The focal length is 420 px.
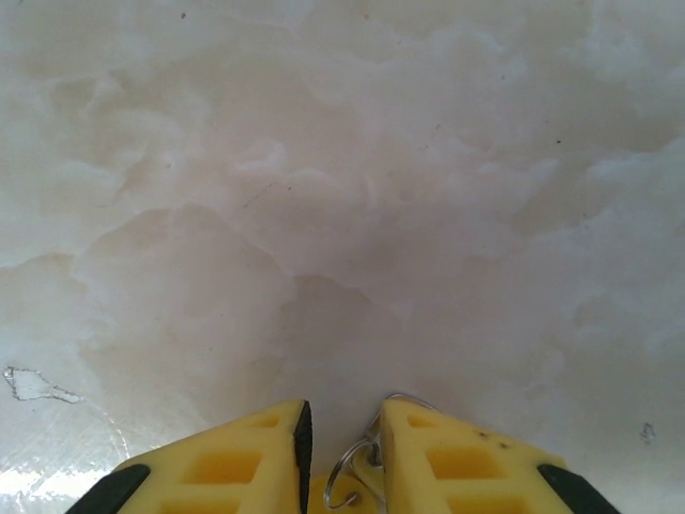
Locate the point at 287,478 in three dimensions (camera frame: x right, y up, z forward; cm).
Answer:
(-0.9, -3.4, 6.5)

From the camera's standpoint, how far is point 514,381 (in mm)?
105

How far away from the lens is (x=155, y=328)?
97 millimetres

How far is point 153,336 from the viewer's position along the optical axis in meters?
0.097

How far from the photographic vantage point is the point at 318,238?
0.101m

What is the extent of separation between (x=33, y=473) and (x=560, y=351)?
12.9cm

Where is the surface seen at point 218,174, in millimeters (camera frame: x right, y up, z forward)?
(-29, 20, 98)

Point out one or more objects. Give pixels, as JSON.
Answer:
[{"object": "small wire ring", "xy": [331, 479]}]

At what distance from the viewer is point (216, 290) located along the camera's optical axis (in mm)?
98

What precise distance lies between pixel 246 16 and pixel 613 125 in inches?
3.77

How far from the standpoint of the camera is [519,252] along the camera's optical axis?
0.105 metres

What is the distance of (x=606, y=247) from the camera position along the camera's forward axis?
10.7 cm

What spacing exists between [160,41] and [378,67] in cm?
5.2

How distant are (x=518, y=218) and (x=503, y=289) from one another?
0.059ft

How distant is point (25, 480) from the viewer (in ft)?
0.311
